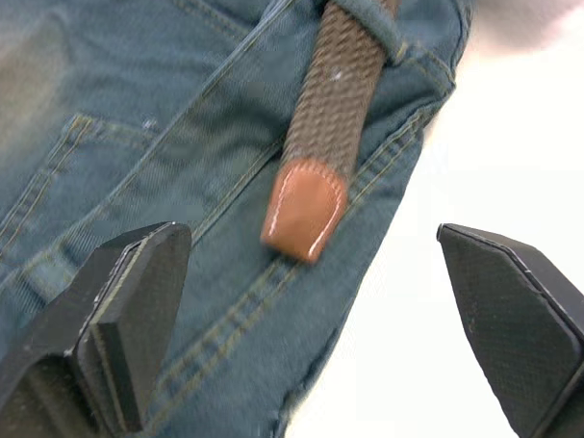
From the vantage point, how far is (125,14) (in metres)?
0.227

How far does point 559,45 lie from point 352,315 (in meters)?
0.189

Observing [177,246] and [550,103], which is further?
[550,103]

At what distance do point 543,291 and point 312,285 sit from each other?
4.30 inches

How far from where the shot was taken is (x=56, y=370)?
0.052 metres

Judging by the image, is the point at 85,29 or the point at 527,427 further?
the point at 85,29

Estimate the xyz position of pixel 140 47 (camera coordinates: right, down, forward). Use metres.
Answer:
(-0.088, -0.099, 0.216)

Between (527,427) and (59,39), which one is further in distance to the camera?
(59,39)

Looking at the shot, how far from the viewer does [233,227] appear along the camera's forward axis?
0.572 feet

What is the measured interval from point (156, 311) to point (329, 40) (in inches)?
5.68

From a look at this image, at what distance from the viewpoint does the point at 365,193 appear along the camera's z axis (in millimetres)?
176

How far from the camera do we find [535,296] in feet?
0.213

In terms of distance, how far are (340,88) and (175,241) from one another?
0.113 m

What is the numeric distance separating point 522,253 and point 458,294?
0.023 meters

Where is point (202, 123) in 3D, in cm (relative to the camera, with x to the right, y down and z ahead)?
(-4.2, -4.5, 17.8)

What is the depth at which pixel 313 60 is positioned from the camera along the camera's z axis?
0.173 metres

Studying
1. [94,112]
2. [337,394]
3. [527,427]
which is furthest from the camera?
[94,112]

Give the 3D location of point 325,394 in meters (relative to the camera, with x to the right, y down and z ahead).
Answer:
(0.014, 0.073, 0.155)

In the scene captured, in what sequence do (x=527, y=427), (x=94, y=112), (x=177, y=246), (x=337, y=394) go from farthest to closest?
(x=94, y=112) → (x=337, y=394) → (x=177, y=246) → (x=527, y=427)

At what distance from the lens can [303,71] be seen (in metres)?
0.177

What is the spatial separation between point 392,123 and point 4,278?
0.646 ft

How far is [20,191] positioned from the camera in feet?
0.621

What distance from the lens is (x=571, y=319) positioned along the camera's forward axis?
0.193 ft
